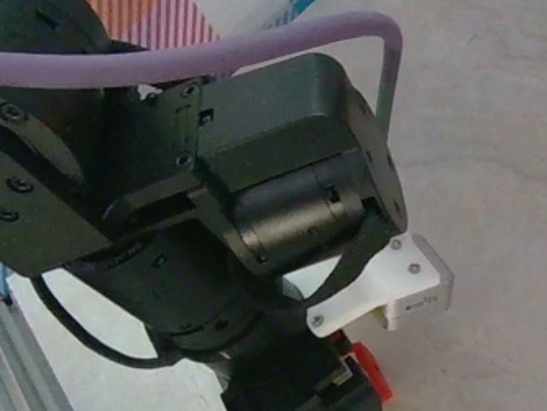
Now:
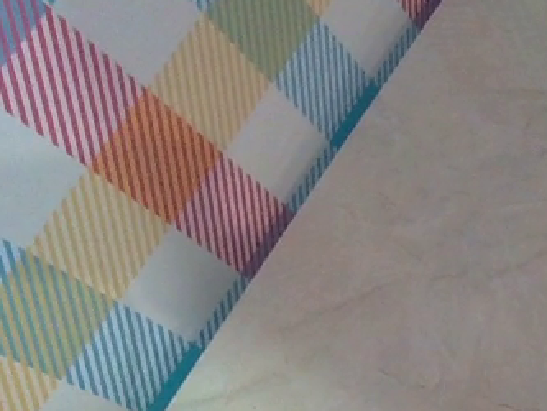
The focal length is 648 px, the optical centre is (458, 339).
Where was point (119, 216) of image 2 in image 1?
hidden
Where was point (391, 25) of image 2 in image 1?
out of view
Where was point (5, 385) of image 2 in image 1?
out of view
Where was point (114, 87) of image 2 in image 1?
out of view
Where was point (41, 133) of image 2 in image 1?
out of view
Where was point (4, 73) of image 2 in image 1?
out of view
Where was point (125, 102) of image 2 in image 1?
out of view
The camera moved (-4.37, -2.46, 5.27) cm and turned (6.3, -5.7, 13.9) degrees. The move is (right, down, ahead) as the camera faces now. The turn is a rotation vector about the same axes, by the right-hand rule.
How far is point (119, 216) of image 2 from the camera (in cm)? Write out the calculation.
In image 1: hidden, so can't triangulate
Depth by eye ≈ 58.0 cm
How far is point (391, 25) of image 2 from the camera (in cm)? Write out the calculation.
In image 1: out of view, so can't triangulate
Depth by eye ≈ 72.0 cm
